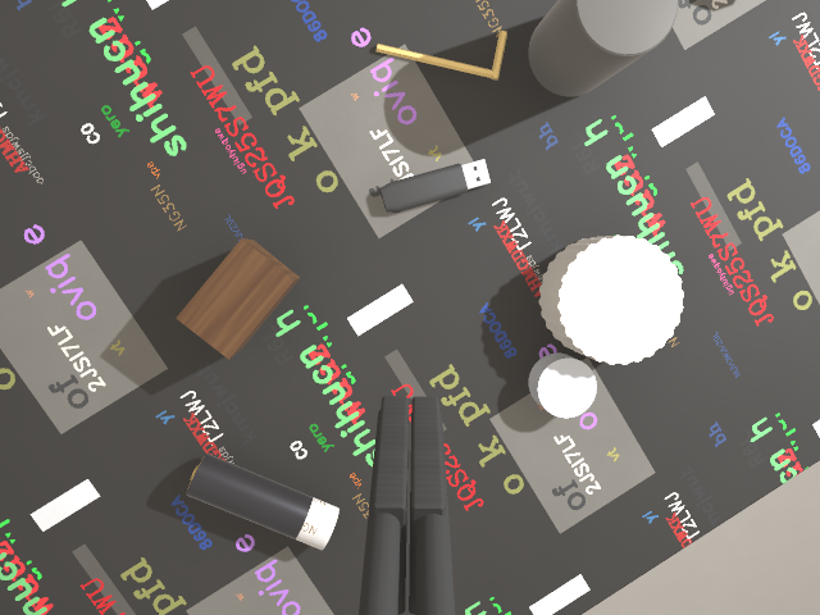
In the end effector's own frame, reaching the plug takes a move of 10 millimetres right, 10 millimetres up and 195 millimetres forward.
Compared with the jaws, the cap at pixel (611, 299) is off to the right.
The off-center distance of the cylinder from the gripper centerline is 71 millimetres right.
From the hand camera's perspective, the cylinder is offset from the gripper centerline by 76 millimetres up.
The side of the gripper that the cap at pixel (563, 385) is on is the right.
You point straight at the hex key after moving 18 millimetres right and 64 millimetres up.
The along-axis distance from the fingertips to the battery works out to 128 millimetres.
